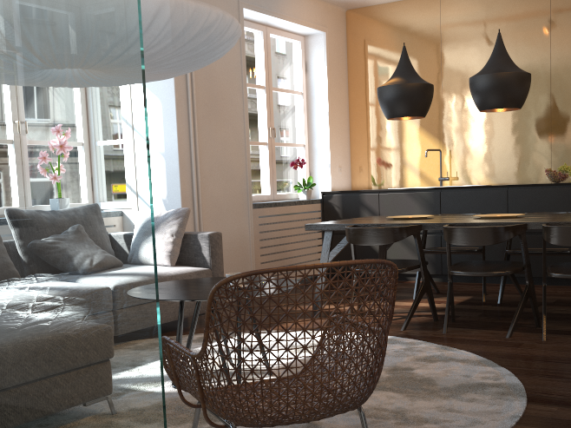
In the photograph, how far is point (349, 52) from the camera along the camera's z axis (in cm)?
835

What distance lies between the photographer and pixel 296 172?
55.6 metres

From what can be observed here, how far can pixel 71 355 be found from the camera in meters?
1.71

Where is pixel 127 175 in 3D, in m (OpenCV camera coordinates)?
(-0.32, -0.08, 1.58)

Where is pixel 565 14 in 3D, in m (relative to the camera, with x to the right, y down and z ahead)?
(2.56, -1.82, 7.14)

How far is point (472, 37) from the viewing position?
761 centimetres

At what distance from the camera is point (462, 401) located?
3.22 m

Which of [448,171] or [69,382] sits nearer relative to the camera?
[69,382]

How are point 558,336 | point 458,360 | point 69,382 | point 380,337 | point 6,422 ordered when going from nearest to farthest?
point 69,382 < point 6,422 < point 380,337 < point 458,360 < point 558,336

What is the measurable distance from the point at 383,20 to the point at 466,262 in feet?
12.7

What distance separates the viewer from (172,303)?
5.03 meters

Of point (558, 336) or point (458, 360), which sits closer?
point (458, 360)

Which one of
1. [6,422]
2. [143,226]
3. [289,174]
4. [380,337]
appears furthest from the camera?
[289,174]

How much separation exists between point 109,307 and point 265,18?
5.92 m

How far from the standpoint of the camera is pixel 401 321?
5208 mm

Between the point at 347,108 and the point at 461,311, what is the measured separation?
3435 millimetres

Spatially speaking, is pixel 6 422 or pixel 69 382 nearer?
pixel 69 382

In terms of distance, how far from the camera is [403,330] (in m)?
4.89

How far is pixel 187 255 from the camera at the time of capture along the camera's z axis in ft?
18.1

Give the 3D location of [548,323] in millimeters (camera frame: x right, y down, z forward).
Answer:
(1708, 710, 4918)

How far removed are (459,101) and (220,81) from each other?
8.47 feet

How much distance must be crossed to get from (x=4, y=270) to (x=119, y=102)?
0.53 metres

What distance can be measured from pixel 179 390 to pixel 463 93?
5.75 metres
